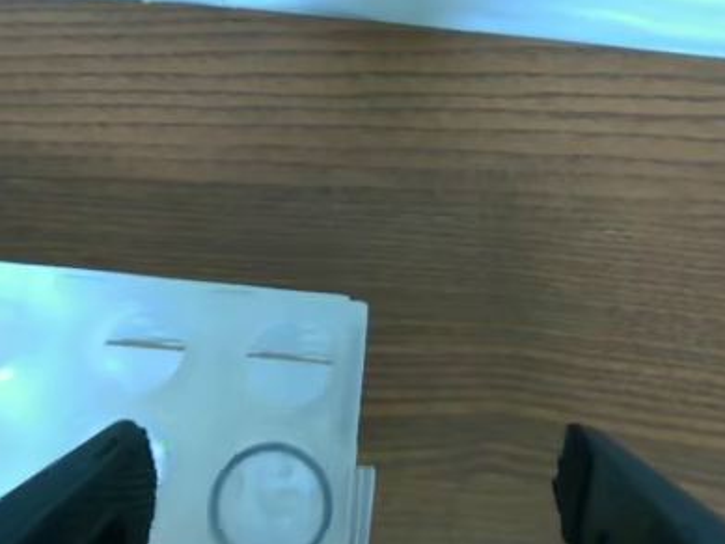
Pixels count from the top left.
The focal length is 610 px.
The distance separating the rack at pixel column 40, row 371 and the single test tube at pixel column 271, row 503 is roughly 56 millimetres.
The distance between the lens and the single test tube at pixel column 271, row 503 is 126 millimetres.
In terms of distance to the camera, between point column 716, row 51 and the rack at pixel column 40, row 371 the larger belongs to point column 716, row 51.
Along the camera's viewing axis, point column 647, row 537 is 73 millimetres out.
